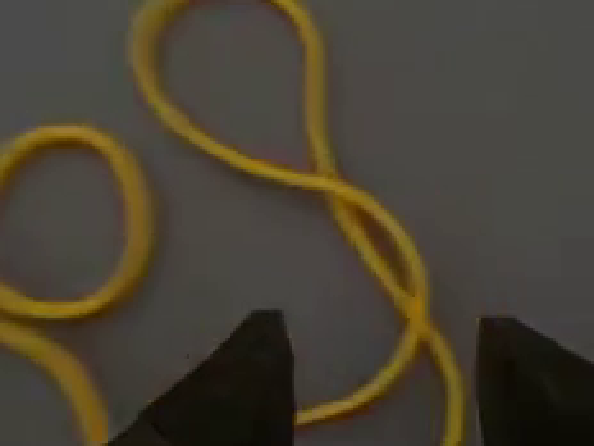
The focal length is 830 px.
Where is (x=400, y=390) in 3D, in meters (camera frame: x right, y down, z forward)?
(0.017, 0.027, 0.135)

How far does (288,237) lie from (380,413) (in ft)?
0.11

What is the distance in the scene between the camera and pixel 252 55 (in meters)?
0.15

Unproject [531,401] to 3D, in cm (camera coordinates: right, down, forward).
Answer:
(2.4, 1.8, 8.5)

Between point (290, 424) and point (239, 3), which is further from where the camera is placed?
point (239, 3)

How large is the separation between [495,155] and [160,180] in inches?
2.32

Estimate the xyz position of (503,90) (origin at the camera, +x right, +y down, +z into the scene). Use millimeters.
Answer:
(37, -23, 147)

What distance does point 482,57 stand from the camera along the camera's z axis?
0.15 metres

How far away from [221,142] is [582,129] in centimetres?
6.4

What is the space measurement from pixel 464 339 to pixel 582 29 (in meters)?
0.06

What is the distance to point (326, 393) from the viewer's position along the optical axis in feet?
0.45

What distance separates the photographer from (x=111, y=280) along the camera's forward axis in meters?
0.14

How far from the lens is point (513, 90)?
5.77 inches

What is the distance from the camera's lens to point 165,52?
0.501ft

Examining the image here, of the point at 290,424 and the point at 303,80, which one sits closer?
the point at 290,424

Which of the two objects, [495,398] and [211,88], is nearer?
[495,398]

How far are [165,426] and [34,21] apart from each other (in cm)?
10.7

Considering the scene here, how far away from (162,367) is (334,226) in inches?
1.47

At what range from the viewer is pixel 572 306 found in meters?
0.14

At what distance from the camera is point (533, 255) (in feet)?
0.46

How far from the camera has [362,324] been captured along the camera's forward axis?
138 millimetres
